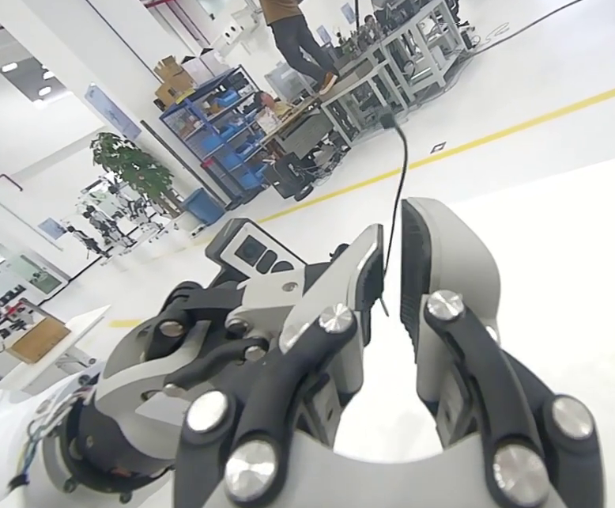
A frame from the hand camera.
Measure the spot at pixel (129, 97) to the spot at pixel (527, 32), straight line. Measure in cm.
Just about 441.3 cm.
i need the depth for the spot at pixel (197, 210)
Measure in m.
Close to 5.144 m.
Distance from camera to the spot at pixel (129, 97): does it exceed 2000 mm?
Yes.
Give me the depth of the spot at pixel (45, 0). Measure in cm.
That's 391.3 cm.
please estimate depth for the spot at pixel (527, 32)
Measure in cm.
315.9 cm or so.
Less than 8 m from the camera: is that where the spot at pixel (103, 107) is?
Yes.
